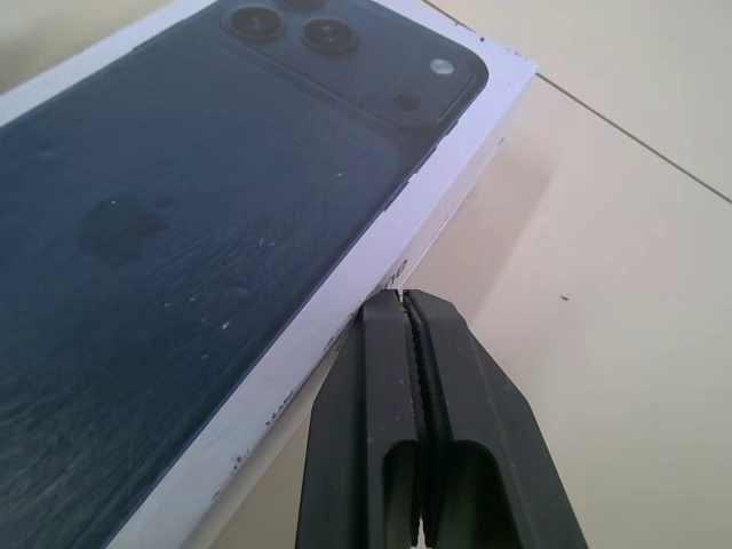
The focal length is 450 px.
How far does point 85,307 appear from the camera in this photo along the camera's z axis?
0.08m

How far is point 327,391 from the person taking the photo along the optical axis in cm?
7.0

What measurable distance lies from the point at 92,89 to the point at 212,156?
1.39 inches

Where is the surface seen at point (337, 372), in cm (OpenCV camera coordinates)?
(-0.4, 1.6, 7.3)

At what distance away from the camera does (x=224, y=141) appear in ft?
0.34

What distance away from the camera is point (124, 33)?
0.12 meters

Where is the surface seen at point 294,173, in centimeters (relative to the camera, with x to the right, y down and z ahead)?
(-1.4, -2.2, 10.0)

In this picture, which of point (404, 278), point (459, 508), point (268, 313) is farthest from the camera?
point (404, 278)

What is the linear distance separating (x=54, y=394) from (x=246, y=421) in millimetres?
33

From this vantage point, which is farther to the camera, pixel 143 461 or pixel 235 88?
pixel 235 88

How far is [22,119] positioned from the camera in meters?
0.10

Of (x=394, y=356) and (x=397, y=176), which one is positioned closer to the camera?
(x=394, y=356)

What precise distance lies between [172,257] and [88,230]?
0.059 ft

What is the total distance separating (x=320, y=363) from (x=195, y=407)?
23 millimetres

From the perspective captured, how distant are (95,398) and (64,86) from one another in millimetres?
77

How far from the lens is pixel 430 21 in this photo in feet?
0.44

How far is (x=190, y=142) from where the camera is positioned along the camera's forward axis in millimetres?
101

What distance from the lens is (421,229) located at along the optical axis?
10.0cm

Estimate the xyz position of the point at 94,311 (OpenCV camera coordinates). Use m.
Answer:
(-0.049, 0.007, 0.082)

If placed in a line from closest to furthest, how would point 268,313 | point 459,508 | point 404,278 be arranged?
point 459,508 < point 268,313 < point 404,278

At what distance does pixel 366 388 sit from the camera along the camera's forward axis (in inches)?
2.52
